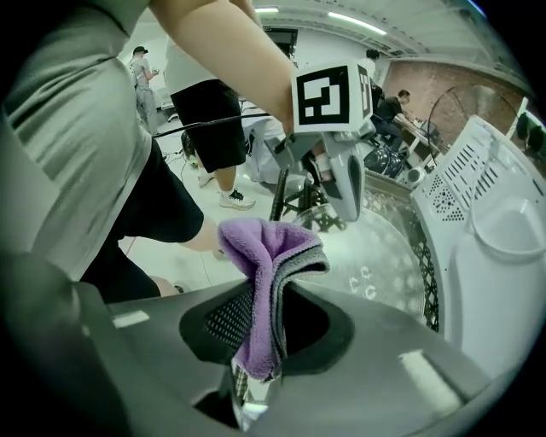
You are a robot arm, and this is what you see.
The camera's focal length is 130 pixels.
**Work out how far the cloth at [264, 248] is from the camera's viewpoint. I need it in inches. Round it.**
around 3 inches

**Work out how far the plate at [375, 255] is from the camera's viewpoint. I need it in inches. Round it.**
around 7 inches

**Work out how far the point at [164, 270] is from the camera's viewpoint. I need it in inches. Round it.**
around 27 inches

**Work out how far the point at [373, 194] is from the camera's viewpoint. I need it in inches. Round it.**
around 10 inches

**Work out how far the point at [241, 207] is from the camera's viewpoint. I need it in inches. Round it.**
around 39 inches

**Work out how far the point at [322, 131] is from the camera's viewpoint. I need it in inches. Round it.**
around 4 inches

